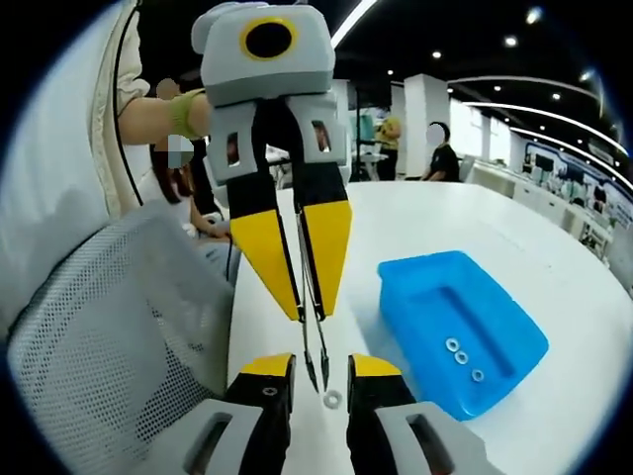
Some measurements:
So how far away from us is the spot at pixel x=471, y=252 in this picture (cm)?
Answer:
30.7
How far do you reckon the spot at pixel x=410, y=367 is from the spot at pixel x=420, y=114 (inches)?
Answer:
161.2
